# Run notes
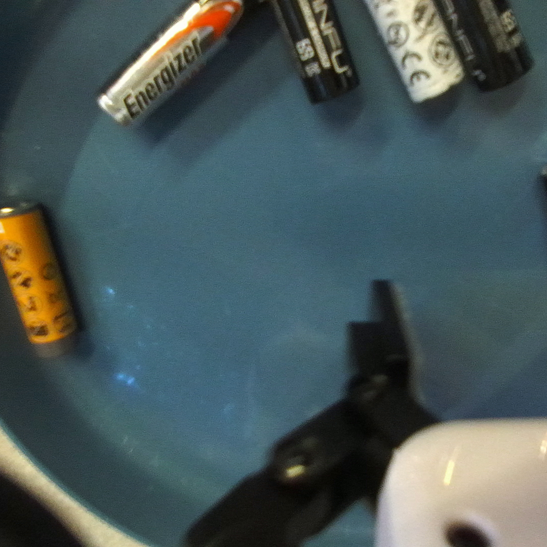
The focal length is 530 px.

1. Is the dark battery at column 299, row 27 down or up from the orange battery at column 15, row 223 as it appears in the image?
up
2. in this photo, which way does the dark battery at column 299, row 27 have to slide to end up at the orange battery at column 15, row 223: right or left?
left
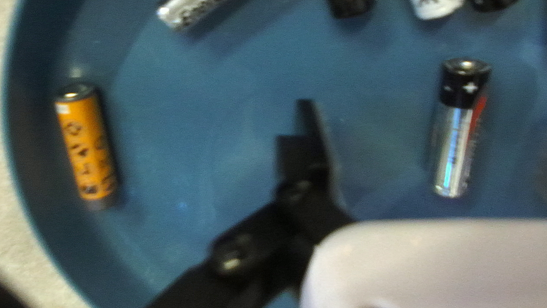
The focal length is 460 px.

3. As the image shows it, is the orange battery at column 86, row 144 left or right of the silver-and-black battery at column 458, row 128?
left
